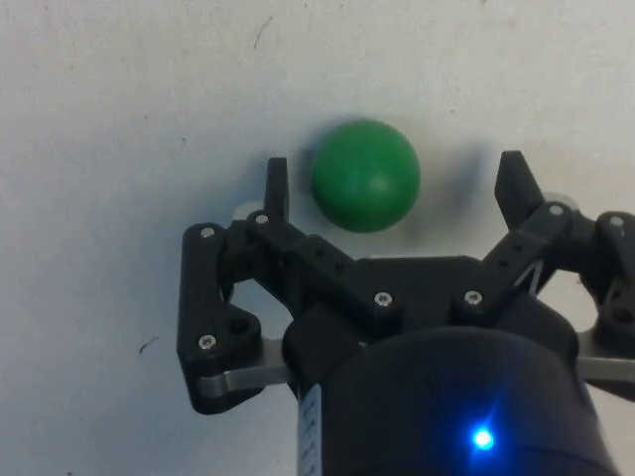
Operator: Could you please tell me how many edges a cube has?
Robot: 12 edges
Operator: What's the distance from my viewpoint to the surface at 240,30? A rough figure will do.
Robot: 22 centimetres.
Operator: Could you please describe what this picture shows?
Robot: A black robotic gripper with a glowing blue light is positioned over a green ball on a pale, lightly marked surface.
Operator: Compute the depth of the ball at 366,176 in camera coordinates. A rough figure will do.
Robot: 22 centimetres.
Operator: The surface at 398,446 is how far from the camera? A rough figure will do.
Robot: 10 centimetres.
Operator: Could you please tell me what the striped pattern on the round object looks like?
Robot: The round object isn't striped; it is plain in colour.
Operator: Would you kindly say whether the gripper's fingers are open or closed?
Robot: Open
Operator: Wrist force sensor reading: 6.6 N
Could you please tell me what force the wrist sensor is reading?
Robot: 6.6 N
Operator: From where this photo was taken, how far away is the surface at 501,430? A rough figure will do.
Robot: 10 centimetres.
